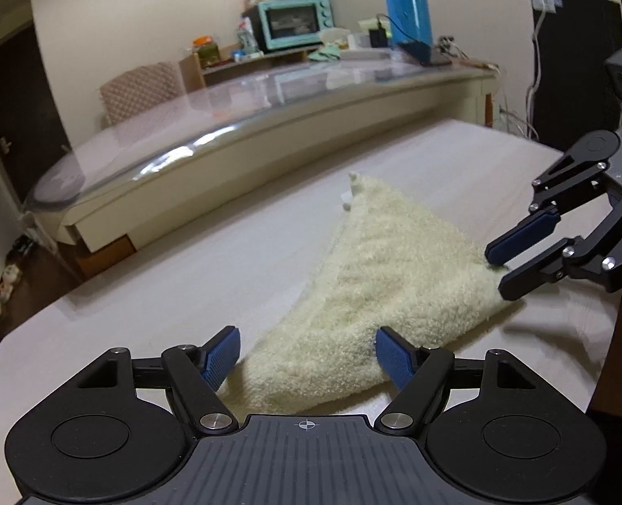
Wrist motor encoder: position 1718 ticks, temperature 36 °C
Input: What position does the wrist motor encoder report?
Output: 1718 ticks
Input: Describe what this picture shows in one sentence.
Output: A black gripper with blue fingertips is at a pale, fuzzy cloth, with a second gripper reaching in from the right and a cluttered room behind.
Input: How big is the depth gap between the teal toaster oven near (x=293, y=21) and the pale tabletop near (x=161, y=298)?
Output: 110.3 centimeters
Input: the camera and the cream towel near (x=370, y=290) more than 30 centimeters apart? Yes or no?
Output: no
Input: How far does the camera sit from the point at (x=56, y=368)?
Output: 18.7 centimeters
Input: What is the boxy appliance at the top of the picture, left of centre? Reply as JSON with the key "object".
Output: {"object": "teal toaster oven"}
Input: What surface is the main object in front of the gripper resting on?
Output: It is resting on a white tabletop.
